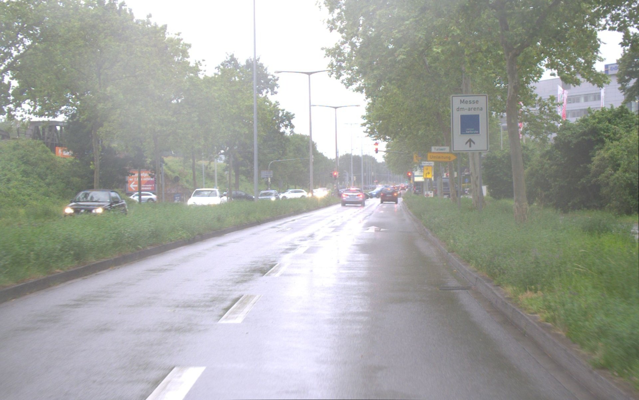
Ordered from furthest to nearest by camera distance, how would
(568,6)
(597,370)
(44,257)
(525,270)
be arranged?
(568,6) → (44,257) → (525,270) → (597,370)

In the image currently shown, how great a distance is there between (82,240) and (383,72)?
2219 centimetres

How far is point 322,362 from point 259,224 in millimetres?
29266

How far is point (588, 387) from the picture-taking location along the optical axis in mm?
8361

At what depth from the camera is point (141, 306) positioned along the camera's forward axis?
13437 millimetres

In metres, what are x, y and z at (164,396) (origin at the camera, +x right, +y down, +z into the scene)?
(-1.07, 1.40, 8.05)

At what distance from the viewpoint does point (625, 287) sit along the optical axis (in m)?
11.9

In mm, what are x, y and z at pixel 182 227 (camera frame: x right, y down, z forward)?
(-3182, 732, 26954)

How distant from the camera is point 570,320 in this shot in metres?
10.4

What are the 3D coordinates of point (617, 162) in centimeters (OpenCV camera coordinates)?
(1312, -145, 4980)

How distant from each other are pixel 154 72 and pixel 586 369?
166ft

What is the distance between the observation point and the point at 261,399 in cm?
792

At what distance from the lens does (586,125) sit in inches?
2168

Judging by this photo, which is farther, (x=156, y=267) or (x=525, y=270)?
(x=156, y=267)

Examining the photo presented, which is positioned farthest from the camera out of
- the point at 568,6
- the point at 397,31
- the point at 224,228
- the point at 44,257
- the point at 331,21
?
the point at 331,21

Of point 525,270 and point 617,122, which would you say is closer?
point 525,270

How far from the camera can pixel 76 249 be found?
18.0 m

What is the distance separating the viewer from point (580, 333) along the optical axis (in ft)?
32.6

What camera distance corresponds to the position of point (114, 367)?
922 centimetres

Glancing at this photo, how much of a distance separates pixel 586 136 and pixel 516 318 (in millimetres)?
44104

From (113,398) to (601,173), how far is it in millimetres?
49481

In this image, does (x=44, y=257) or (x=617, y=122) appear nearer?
(x=44, y=257)

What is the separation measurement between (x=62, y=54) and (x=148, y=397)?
39828mm
